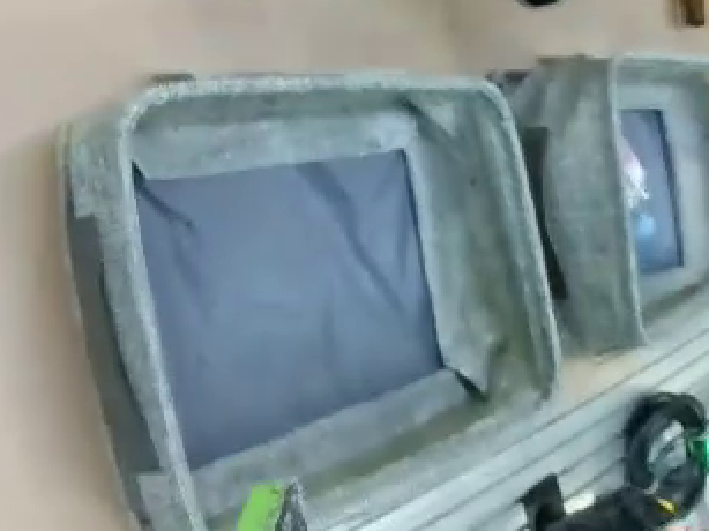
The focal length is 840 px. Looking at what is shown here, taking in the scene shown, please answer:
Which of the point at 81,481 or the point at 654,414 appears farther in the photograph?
the point at 654,414

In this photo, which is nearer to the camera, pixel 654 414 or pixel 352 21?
pixel 352 21

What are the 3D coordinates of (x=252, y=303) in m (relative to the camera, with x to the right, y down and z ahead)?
(-0.058, 0.022, 0.477)

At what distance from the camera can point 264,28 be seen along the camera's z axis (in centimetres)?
50.8

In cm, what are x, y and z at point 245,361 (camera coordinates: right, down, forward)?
(-6.2, 5.4, 47.0)

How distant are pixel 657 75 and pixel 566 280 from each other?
239 millimetres

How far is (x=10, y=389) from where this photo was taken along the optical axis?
0.39m

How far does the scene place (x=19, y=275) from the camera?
15.69 inches

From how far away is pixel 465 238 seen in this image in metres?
0.57

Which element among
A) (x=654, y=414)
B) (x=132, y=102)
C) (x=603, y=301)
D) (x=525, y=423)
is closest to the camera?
(x=132, y=102)

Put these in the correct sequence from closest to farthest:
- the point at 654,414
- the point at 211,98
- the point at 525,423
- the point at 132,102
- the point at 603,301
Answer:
the point at 132,102 < the point at 211,98 < the point at 525,423 < the point at 603,301 < the point at 654,414

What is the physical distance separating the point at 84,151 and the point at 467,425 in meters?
0.27

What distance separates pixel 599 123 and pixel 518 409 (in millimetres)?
204

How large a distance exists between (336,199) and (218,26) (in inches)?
5.11

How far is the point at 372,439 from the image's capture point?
1.679ft

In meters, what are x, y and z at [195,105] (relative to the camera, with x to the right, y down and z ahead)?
(-0.080, -0.080, 0.410)

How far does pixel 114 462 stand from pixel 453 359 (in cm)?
24.8

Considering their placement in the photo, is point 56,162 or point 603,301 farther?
point 603,301

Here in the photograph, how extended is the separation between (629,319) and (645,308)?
13.4cm

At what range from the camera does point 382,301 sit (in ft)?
1.77

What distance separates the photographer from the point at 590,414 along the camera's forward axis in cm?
90.4

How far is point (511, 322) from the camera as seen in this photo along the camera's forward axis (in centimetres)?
56.4

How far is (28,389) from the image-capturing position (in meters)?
0.40
